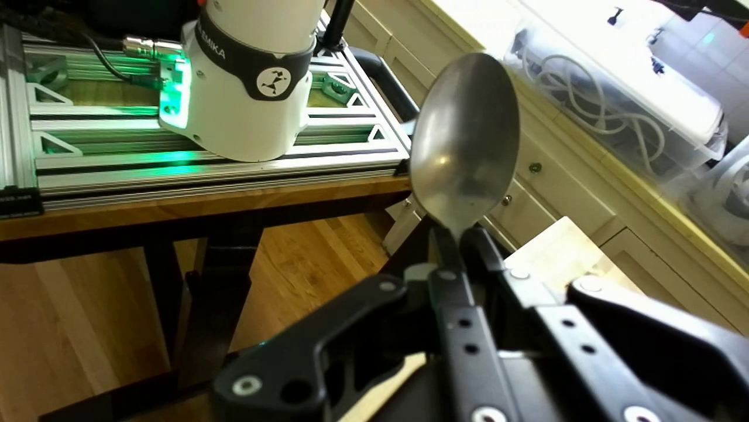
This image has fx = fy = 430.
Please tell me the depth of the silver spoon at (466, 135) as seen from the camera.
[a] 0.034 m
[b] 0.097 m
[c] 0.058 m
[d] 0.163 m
d
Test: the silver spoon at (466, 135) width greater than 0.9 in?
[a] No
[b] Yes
b
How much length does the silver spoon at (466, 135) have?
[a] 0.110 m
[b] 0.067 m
b
